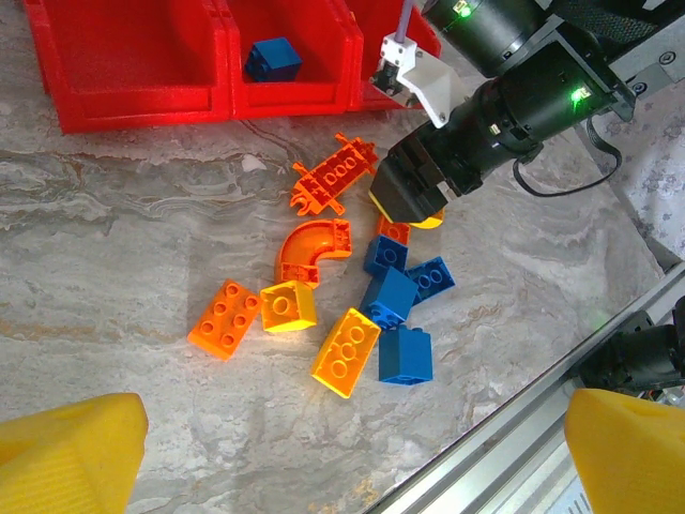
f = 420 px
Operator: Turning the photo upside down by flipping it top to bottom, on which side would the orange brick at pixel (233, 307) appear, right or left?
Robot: Left
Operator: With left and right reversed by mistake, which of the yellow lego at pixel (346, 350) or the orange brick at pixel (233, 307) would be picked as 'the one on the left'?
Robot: The yellow lego
